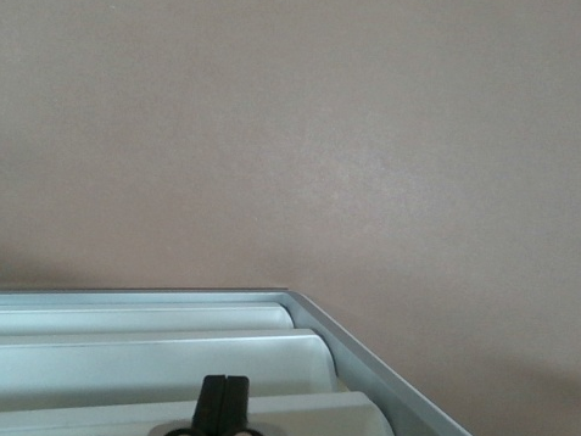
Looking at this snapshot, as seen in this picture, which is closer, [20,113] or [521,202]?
[20,113]

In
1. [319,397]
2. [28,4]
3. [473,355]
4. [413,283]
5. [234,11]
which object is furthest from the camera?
[473,355]

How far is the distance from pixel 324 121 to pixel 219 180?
0.087 metres

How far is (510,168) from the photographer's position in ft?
1.317

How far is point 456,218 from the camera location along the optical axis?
1.285 ft

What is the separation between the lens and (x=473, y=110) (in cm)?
38.3

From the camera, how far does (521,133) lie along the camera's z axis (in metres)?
0.400

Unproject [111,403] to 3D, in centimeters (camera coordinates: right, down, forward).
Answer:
(-9.6, 10.0, 24.2)

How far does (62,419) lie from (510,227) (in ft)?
1.207

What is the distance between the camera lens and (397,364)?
394 mm

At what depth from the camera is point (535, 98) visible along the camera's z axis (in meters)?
0.399

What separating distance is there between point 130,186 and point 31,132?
0.228 feet

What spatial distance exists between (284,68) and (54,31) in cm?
14.9

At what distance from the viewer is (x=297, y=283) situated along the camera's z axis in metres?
0.357

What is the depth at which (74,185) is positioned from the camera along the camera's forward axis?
0.300m

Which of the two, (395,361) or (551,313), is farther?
(551,313)

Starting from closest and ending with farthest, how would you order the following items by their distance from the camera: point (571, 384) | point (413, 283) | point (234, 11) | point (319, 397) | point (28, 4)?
point (319, 397), point (28, 4), point (234, 11), point (413, 283), point (571, 384)

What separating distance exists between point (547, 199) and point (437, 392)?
0.623 ft

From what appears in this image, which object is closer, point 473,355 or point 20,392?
point 20,392

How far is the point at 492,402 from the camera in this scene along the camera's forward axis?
1.411 ft

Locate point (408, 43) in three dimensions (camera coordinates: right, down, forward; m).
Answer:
(0.086, -0.128, 0.359)

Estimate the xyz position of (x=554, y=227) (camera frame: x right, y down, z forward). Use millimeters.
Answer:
(227, 8, 424)

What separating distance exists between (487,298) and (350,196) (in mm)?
159
